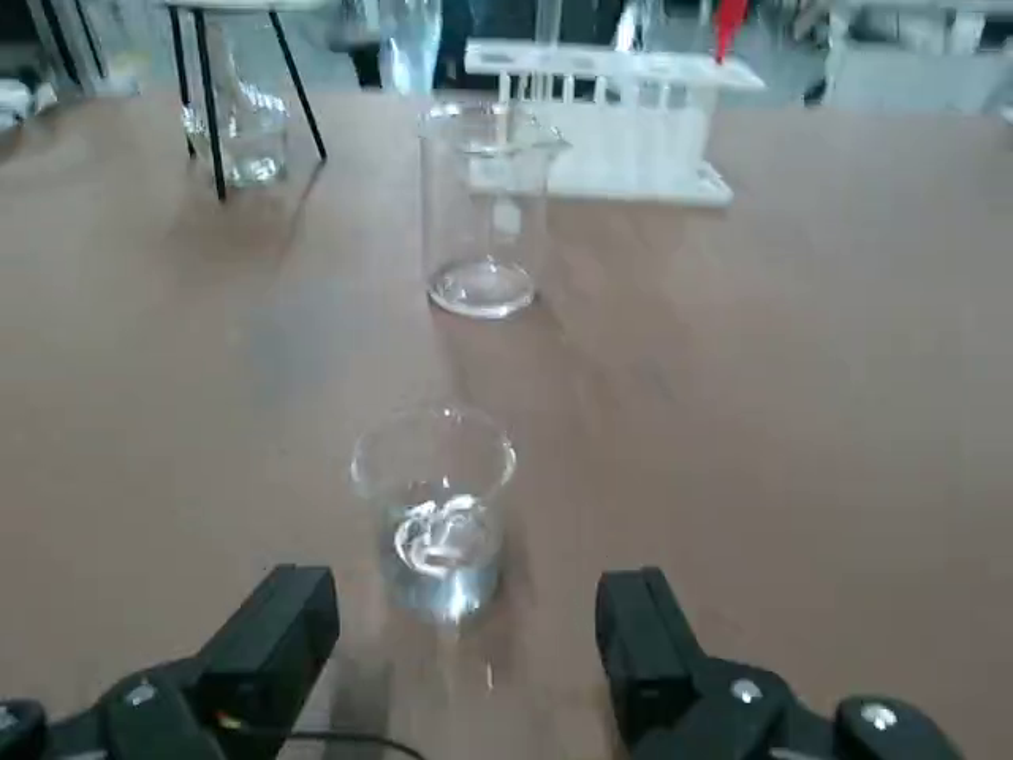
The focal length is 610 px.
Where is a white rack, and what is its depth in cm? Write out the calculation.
Location: (638, 138)
Endpoints: (605, 197), (616, 51)
Span in pixels = sqrt((616 - 605)^2 + (197 - 51)^2) = 146 px
True span: about 10.9 cm
Depth = focal length * true span / span in pixels = 610 * 10.9 / 146 = 45.5 cm
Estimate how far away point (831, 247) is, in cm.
45.4
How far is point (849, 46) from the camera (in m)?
2.172
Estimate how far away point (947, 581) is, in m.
0.230
